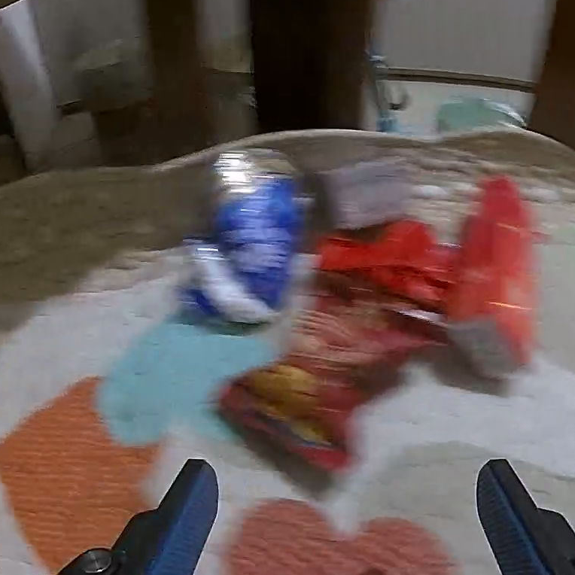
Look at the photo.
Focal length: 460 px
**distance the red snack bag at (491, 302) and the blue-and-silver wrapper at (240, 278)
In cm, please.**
12.2 cm.

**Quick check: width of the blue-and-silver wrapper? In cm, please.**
4.6 cm.

